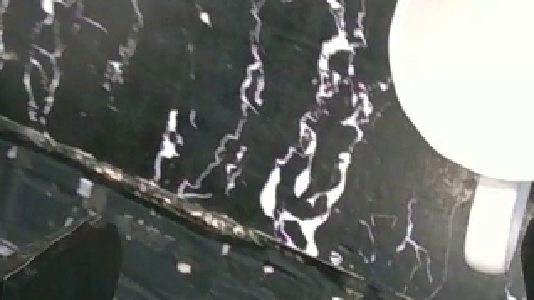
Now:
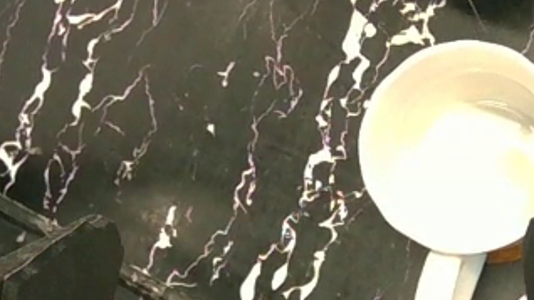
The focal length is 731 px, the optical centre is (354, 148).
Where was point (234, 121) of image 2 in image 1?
[230, 8]
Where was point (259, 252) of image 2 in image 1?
[276, 156]
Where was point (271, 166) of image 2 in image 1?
[279, 59]
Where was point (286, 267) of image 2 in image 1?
[308, 171]
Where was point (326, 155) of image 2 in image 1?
[342, 42]
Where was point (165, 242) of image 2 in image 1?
[170, 150]
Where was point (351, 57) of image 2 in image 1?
out of view
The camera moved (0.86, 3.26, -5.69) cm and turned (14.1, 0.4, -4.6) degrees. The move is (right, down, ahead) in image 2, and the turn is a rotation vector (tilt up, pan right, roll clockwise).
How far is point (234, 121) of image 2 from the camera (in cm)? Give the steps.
Match in image 1: (230, 8)
Lens distortion: small
Corrected for the turn = (230, 8) rotated by (-14.1, -0.4, 4.6) degrees = (231, 180)
Parallax in y = 180 − 121 = 59 px
Pixels from centre = 180 − 148 = 32 px
Depth = (focal length × move down − pixels from centre × move ahead) ÷ parallax = (731 × 3.26 − 32 × (-5.69)) ÷ 59 = (2383.06 − (-182.08)) ÷ 59 = 2565.14 ÷ 59 = 43.5 cm
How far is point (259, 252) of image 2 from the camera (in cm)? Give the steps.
Match in image 1: (276, 156)
Lens distortion: small
Corrected for the turn = (276, 156) rotated by (-14.1, -0.4, 4.6) degrees = (260, 333)
Parallax in y = 333 − 252 = 81 px
Pixels from centre = 333 − 148 = 185 px
Depth = (focal length × move down − pixels from centre × move ahead) ÷ parallax = (731 × 3.26 − 185 × (-5.69)) ÷ 81 = (2383.06 − (-1052.65)) ÷ 81 = 3435.71 ÷ 81 = 42.4 cm
